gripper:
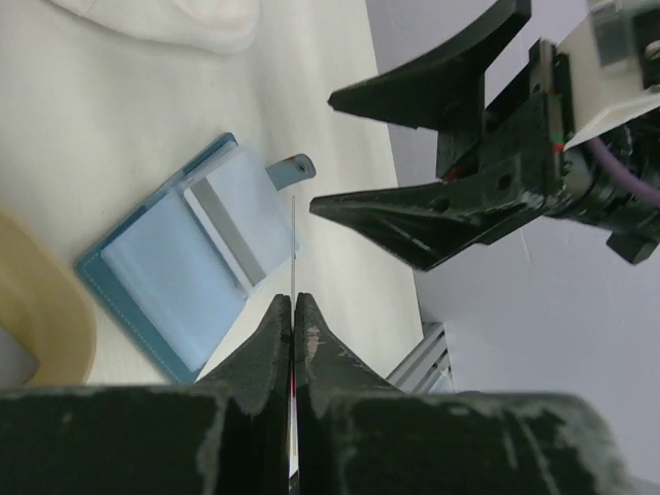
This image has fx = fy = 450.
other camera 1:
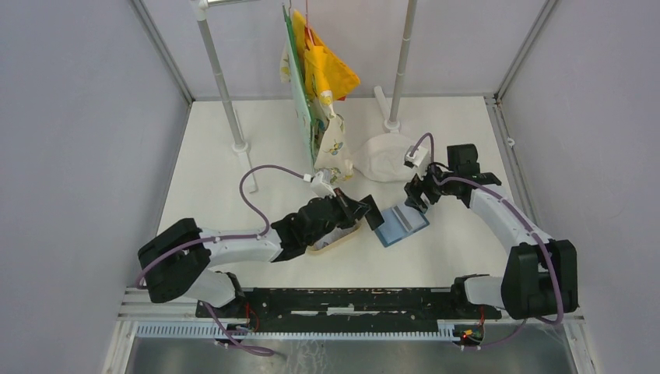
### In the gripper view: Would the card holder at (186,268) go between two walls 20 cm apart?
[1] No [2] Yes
2

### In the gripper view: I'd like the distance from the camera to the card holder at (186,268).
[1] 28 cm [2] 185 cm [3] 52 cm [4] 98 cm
1

